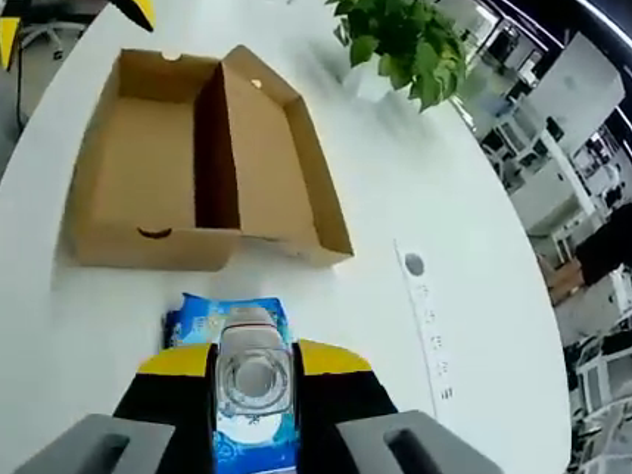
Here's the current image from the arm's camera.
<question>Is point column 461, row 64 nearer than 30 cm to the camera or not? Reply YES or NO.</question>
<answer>NO.</answer>
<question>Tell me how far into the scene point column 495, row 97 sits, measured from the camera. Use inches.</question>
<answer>162.8 in.</answer>
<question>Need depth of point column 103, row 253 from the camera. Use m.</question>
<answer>0.239 m.</answer>
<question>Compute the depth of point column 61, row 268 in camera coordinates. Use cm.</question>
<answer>23.9 cm.</answer>
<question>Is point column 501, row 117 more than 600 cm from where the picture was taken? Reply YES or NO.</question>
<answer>NO.</answer>
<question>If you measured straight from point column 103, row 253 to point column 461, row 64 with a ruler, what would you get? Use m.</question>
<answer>0.723 m.</answer>
